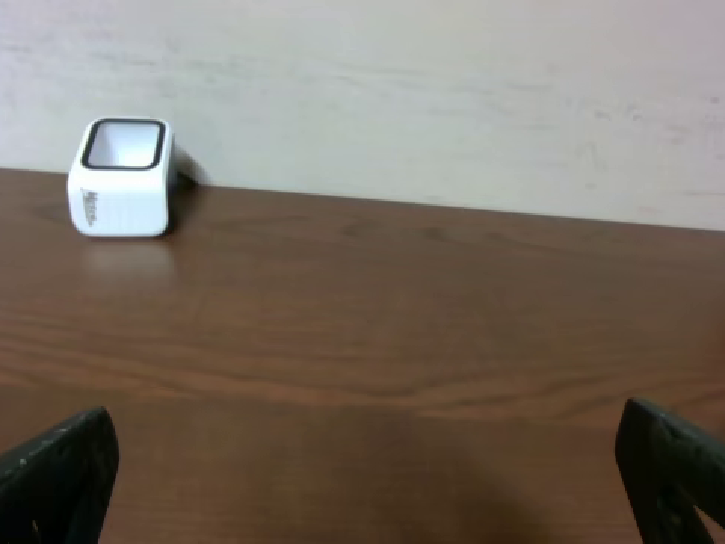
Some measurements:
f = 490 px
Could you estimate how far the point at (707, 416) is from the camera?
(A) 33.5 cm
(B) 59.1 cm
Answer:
A
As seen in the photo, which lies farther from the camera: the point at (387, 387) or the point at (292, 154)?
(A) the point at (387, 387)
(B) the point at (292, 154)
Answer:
B
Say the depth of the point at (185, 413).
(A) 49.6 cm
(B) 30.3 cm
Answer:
B
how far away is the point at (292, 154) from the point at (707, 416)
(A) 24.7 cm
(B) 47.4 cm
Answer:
B
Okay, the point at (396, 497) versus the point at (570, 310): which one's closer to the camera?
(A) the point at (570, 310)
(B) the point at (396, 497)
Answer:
B
